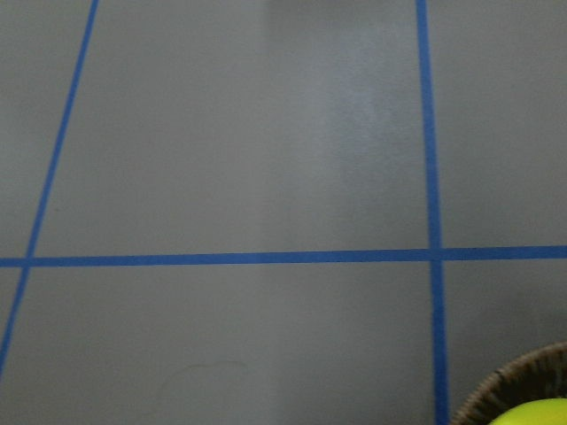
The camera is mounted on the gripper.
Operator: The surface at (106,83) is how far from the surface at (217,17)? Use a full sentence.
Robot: Measured in 3D, the distance from the surface at (217,17) to the surface at (106,83) is 15.2 centimeters.
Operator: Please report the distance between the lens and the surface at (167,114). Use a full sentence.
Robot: The surface at (167,114) appears at a camera distance of 44.7 centimeters.
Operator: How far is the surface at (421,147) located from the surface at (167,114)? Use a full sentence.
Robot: The surface at (421,147) and the surface at (167,114) sit about 26.7 centimeters from each other.
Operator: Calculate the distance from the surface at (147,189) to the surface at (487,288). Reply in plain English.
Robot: Straight-line distance, the surface at (147,189) to the surface at (487,288): 33.0 centimeters.
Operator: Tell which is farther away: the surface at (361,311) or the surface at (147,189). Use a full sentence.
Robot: In terms of distance to the camera, between the surface at (361,311) and the surface at (147,189) the larger belongs to the surface at (147,189).
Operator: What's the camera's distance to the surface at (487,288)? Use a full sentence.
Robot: In this image, the depth of the surface at (487,288) is roughly 32.4 centimeters.
